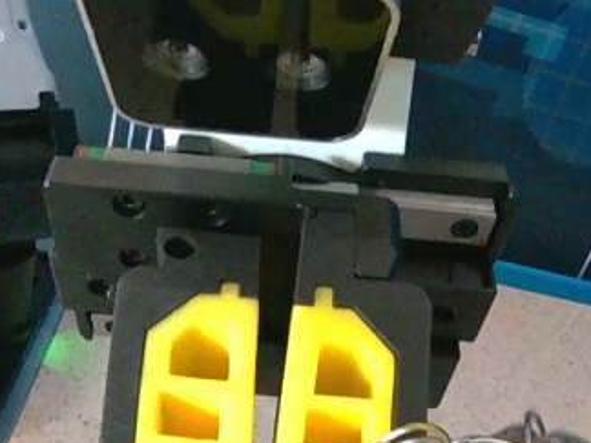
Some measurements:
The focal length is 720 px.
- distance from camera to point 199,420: 123 mm
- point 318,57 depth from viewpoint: 103 mm
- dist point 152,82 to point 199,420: 57 mm
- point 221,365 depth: 130 mm
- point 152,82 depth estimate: 110 mm
